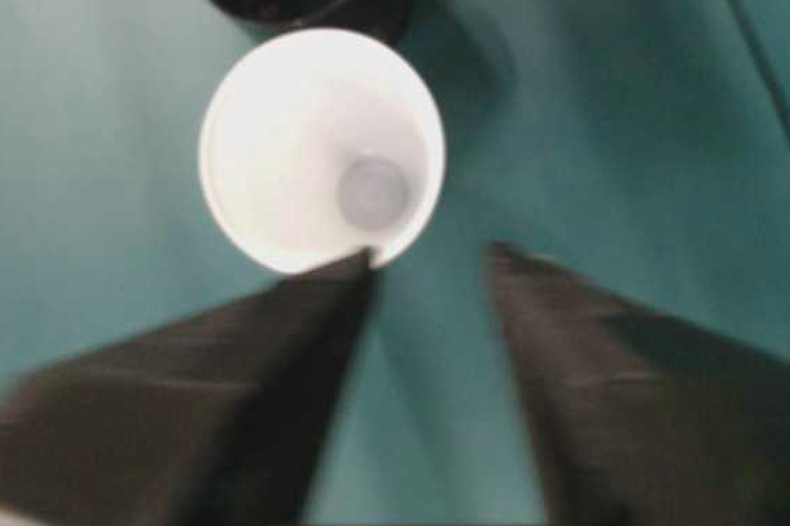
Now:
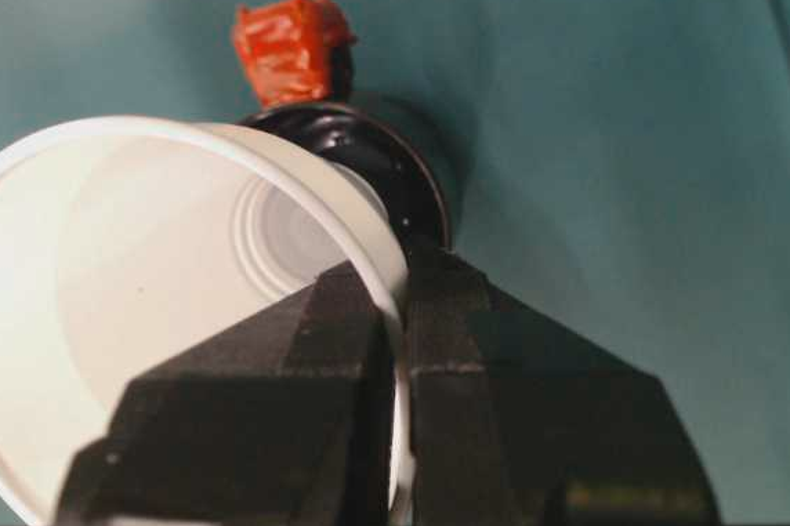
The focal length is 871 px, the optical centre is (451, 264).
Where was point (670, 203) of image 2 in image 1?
[585, 0]
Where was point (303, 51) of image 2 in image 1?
out of view
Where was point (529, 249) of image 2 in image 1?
[470, 41]
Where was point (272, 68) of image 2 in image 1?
out of view
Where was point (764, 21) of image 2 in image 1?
out of view
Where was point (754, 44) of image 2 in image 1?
out of view
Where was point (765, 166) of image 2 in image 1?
out of view
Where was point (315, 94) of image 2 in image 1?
out of view
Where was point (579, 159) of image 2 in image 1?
out of view
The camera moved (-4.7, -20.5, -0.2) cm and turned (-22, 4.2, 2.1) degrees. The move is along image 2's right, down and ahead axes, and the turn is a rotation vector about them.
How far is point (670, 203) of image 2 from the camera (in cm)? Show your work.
Same point in image 1: (585, 0)
Lens distortion: small
Without the rotation = (585, 0) rotated by (22, -4.2, -2.1) degrees = (524, -438)
Shift in y = -438 - 203 = -641 px
Pixels from centre = -438 - 264 = -702 px
Depth = (focal length * move down - pixels from centre * move ahead) / shift = (871 * (-20.5) - (-702) * (-0.2)) / (-641) = (-17855.5 - 140.4) / (-641) = -17995.9 / (-641) = 28.1 cm
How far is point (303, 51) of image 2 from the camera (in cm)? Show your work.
Same point in image 1: out of view, so can't triangulate
Depth ≈ 21.3 cm
